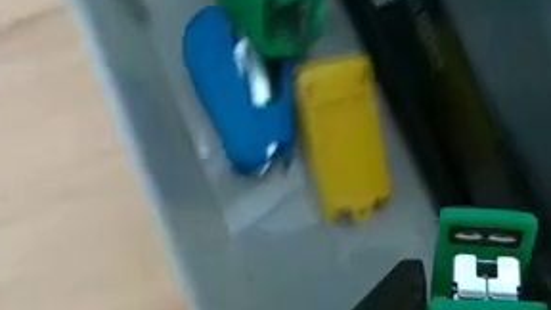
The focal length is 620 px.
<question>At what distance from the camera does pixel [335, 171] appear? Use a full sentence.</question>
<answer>Relative to the camera, pixel [335, 171] sits at a depth of 14.3 centimetres.</answer>
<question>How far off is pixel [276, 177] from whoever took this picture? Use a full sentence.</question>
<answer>The distance from the camera to pixel [276, 177] is 15.5 centimetres.</answer>
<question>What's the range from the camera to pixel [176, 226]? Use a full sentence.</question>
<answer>From the lens, pixel [176, 226] is about 10.9 centimetres away.</answer>
